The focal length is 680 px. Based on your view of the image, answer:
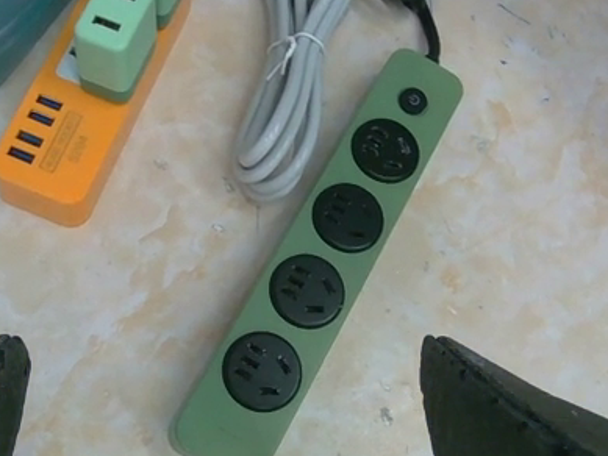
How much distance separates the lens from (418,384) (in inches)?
13.89

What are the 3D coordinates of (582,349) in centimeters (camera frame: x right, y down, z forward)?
(15.0, 6.7, 38.5)

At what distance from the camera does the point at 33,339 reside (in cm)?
31.0

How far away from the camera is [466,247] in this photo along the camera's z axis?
0.388 metres

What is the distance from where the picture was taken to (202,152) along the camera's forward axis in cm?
36.7

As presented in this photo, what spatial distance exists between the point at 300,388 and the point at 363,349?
56 mm

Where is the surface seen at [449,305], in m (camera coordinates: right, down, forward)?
(0.077, 0.042, 0.373)

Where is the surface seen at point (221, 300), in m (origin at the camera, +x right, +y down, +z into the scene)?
(-0.043, 0.037, 0.341)

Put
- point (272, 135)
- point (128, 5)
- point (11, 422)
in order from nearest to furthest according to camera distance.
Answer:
point (11, 422) < point (128, 5) < point (272, 135)

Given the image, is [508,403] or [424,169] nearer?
[508,403]

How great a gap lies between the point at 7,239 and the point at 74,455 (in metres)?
0.111

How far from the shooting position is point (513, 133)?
1.389 feet

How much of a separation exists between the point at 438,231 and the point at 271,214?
95 millimetres

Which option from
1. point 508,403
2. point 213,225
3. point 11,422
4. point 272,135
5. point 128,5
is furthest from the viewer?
point 213,225

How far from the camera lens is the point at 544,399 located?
0.112 metres

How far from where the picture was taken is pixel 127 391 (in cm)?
31.3

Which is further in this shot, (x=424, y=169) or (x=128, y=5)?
(x=424, y=169)

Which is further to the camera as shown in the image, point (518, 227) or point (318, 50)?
point (518, 227)

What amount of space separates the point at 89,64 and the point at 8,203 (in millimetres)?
84

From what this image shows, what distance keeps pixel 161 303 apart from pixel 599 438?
0.263 metres

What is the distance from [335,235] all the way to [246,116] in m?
0.084

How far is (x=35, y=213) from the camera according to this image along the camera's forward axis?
326mm

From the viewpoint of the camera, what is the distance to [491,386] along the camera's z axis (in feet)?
0.380
